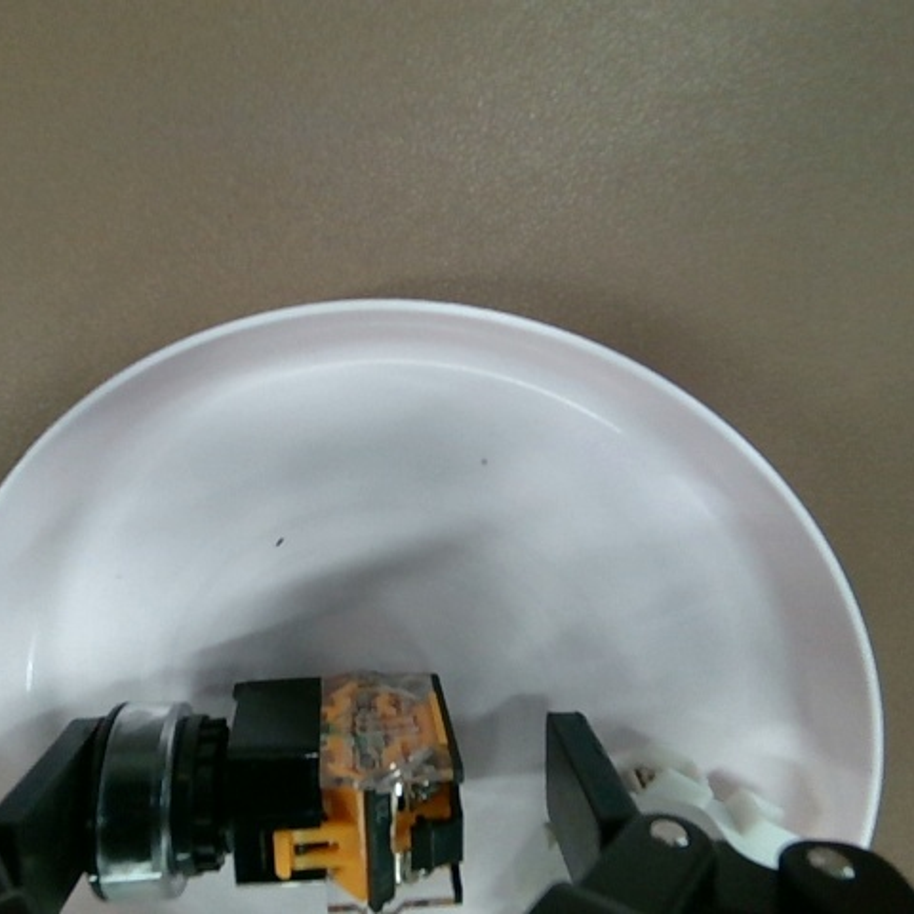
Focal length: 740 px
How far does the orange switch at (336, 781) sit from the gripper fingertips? 0.039 meters.
